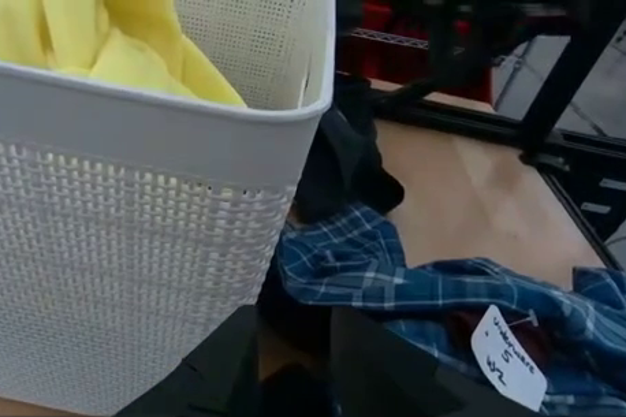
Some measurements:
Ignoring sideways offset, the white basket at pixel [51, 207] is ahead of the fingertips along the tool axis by 29 millimeters.
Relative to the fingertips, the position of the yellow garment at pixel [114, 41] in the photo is higher.
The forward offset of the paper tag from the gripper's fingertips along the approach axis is 83 millimeters.
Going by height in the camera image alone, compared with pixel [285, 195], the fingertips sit lower.
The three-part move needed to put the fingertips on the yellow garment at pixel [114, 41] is 77 millimeters left, 77 millimeters up and 128 millimeters forward.
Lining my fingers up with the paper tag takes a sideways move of 111 millimeters right.
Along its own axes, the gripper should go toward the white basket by 70 millimeters left and 23 millimeters up.
